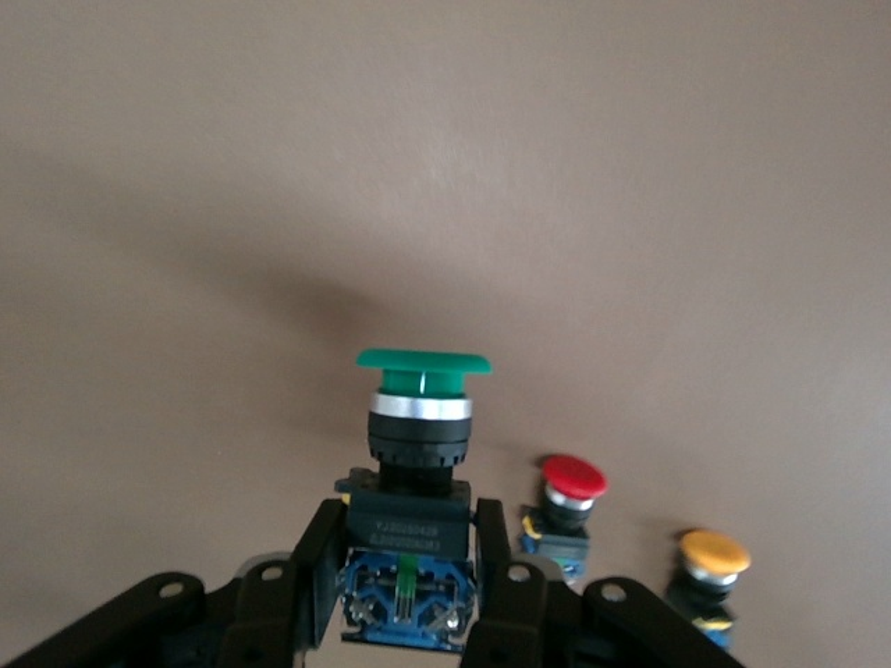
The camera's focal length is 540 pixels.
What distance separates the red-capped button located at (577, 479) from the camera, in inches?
Close to 12.5 inches.
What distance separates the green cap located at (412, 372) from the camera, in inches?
Close to 5.9 inches.
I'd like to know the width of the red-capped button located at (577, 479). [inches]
The red-capped button located at (577, 479): about 1.5 inches.
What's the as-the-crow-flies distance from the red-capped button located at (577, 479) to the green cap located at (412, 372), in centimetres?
roughly 20.1 centimetres
